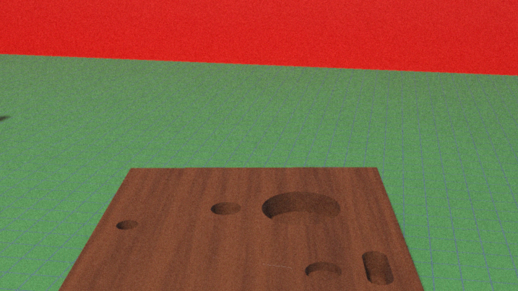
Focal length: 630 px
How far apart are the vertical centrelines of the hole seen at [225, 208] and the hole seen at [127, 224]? 4.3 centimeters
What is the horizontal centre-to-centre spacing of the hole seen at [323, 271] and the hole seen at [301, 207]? 5.5 centimeters
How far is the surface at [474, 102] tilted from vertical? 90 deg
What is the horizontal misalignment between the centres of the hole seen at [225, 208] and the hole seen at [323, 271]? 6.8 centimeters
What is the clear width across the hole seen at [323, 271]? 1.4 centimeters
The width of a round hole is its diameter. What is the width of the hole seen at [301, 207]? 3.6 centimeters
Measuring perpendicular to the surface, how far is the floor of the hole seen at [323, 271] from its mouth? 0.4 centimeters
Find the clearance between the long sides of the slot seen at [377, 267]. 1.0 centimeters
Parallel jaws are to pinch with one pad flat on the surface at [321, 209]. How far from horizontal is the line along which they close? 1 deg
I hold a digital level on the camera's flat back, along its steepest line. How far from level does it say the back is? 70 deg
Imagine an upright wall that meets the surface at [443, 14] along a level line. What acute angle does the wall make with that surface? 0 deg
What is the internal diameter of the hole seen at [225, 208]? 1.4 centimeters
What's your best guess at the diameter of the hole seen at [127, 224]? 0.9 centimeters
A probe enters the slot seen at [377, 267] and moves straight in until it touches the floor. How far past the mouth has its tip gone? 1.1 centimeters
